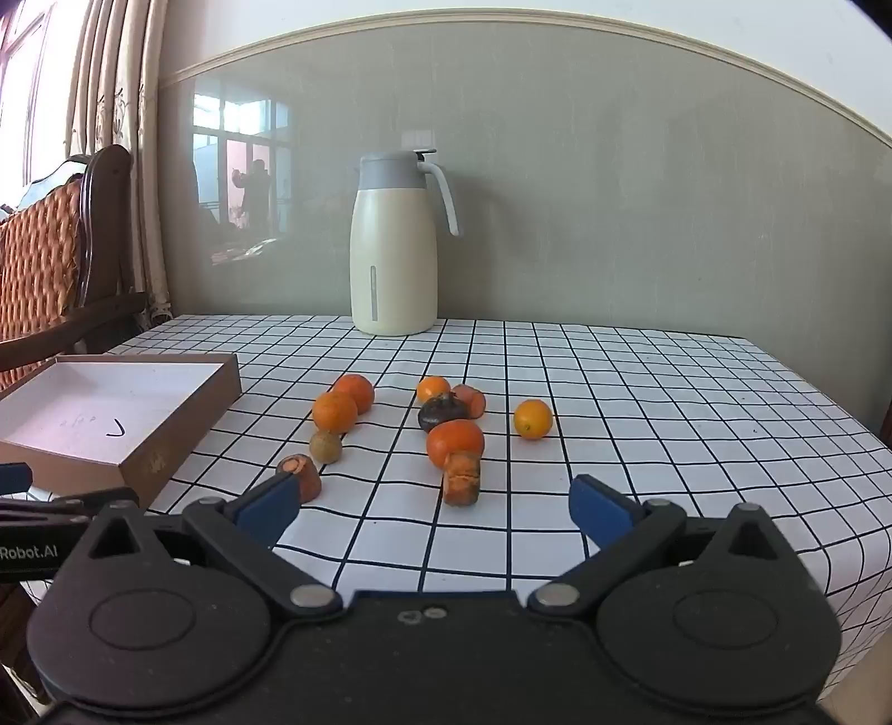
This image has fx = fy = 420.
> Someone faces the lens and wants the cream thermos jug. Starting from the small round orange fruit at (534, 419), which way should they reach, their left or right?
Right
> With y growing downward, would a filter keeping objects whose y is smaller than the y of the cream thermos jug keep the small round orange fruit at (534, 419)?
No
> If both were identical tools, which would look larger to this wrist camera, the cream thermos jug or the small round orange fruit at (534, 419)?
The small round orange fruit
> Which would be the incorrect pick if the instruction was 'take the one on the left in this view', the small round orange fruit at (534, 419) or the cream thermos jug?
The small round orange fruit
